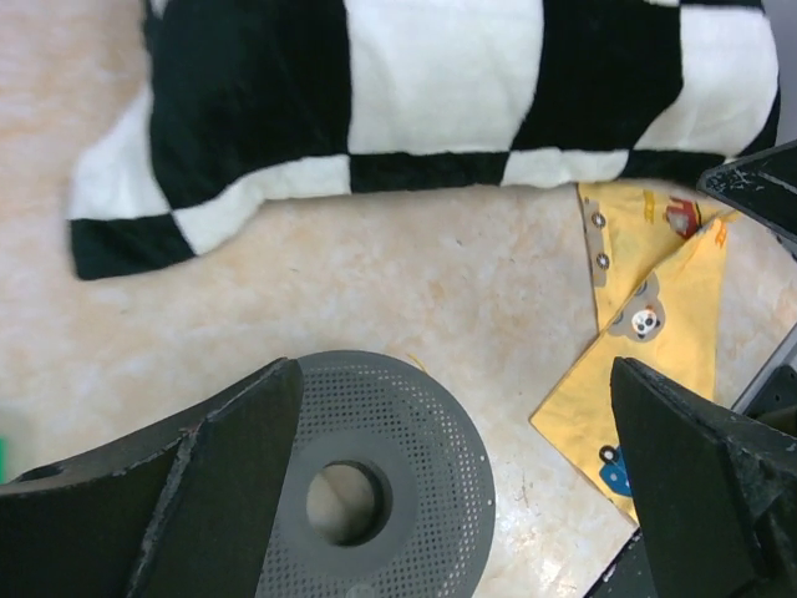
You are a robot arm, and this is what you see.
Looking down the gripper's axis, the fingertips are behind the pillow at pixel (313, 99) by 273 millimeters.
The side-to-side move that centers the gripper on the pillow is 102 millimeters to the left.
The gripper's remaining advance to be level with the grey perforated spool is 92 millimeters.
The grey perforated spool lies to the gripper's left.
